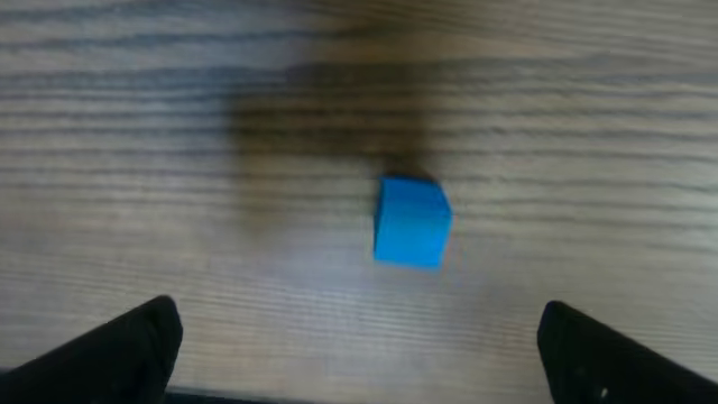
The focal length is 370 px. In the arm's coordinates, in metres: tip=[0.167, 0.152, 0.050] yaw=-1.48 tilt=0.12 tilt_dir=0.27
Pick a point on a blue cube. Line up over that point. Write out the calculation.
Blue cube: at (412, 222)
Spot straight below the gripper: (363, 216)
Offset right in the picture ≈ 0.018 m
Offset up in the picture ≈ 0.010 m
Picture right, in the arm's axes = (cos(yaw), sin(yaw)) = (cos(-1.48), sin(-1.48)) = (0.091, -0.996)
Picture up, in the arm's axes = (-sin(yaw), cos(yaw)) = (0.996, 0.091)
Move = offset right × picture right + offset up × picture up = 0.018 × (0.091, -0.996) + 0.010 × (0.996, 0.091) = (0.012, -0.017) m
New position = tip + move = (0.167, 0.152) + (0.012, -0.017) = (0.179, 0.135) m
Distance to move = √(0.012² + (-0.017)²) = 0.021 m
Lined up to begin with (within 0.02 m)? 0.021 ≥ 0.02, so no
